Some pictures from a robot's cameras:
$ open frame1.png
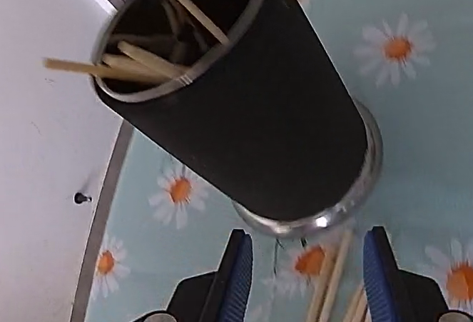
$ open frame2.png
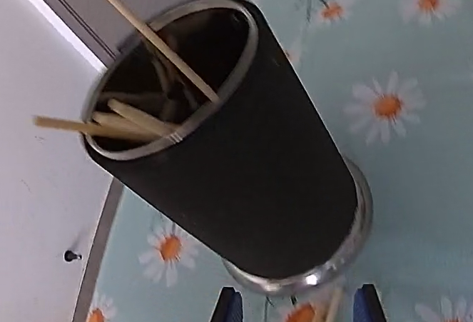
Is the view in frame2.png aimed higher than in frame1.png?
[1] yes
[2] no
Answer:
[1] yes
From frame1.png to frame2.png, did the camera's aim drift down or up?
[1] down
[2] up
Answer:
[2] up
